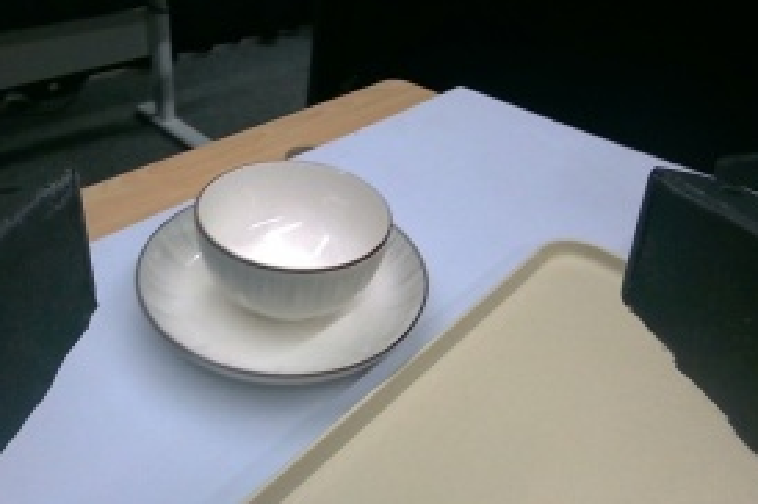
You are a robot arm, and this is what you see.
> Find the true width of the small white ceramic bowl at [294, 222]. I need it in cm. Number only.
10.9
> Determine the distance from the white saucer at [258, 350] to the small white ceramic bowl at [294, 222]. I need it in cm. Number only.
8.8
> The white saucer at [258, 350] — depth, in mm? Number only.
346
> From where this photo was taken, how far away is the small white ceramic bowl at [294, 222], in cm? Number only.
39.1
